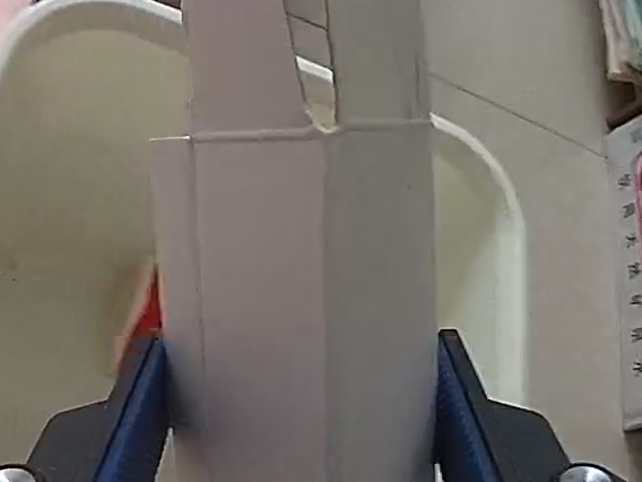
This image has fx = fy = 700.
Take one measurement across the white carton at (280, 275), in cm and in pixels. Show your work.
Real size ≈ 4.2 cm
Endpoints: (161, 267), (433, 287)
Apparent size = √((433 − 161)² + (287 − 267)²) = 273 px
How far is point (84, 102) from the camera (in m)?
0.275
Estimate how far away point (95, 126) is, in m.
0.292
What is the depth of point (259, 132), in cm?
9.7
